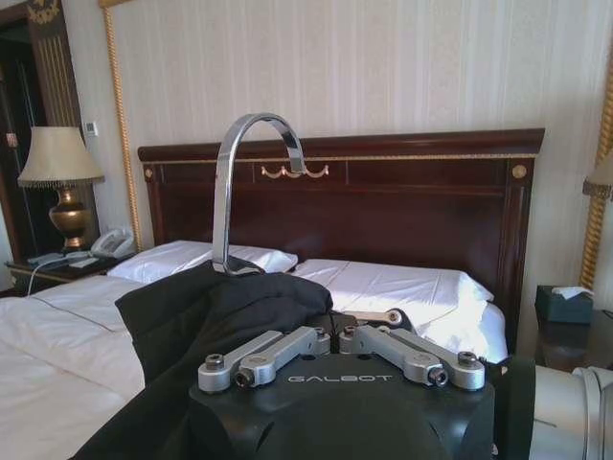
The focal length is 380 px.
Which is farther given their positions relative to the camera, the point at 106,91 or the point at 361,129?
the point at 106,91

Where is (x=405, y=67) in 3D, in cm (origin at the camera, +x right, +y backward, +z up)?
(38.4, -148.9, 66.3)

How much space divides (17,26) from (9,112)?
2.328ft

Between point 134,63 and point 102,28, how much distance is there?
0.313 m

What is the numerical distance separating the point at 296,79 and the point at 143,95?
974 mm

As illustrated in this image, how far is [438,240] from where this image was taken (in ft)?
5.021

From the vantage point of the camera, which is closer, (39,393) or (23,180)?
(39,393)

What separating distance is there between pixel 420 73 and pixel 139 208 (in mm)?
1773

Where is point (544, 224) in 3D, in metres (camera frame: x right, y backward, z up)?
(0.875, -1.392, 0.037)

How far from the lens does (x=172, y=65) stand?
1.975 m

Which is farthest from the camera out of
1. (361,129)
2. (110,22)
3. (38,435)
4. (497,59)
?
(110,22)

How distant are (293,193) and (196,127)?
0.682 m

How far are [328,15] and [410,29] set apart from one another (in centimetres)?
35.8

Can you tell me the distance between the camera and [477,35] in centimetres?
136.0

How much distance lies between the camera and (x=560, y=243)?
4.536ft

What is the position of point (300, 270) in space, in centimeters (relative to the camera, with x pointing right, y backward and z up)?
(-3.5, -156.8, -14.9)

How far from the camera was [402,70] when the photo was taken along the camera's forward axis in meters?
1.496

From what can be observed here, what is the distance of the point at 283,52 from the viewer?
1.695 m

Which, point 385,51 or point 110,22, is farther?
point 110,22

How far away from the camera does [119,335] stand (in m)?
1.060

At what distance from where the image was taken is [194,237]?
2.106m

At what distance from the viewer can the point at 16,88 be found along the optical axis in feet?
9.743

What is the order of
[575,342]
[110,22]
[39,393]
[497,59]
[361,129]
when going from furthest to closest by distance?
[110,22] → [361,129] → [497,59] → [575,342] → [39,393]
